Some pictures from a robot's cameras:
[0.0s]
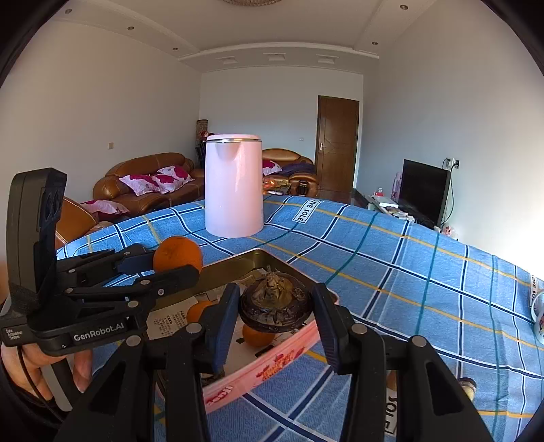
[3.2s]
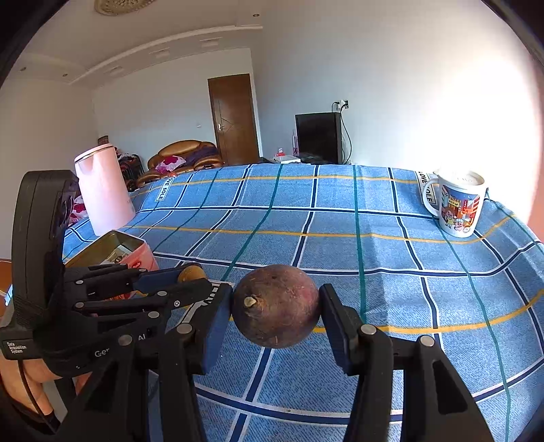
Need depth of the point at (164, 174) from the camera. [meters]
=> 2.95
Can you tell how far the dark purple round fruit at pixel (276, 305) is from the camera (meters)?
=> 0.10
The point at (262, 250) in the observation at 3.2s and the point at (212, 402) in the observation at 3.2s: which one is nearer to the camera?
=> point at (212, 402) in the observation at 3.2s
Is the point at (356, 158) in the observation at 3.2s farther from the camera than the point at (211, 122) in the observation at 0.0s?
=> No.
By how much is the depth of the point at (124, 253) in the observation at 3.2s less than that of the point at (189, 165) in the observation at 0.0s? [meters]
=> 3.06
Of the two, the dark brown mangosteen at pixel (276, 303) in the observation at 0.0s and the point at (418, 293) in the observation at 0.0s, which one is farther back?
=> point at (418, 293) in the observation at 0.0s
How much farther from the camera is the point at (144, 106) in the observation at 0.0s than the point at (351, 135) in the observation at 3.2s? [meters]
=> 0.90
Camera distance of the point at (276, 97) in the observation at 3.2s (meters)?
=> 2.72
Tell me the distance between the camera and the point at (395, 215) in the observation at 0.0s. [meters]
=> 1.66
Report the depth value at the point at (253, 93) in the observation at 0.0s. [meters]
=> 3.62
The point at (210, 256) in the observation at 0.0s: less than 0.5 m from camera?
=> Yes.
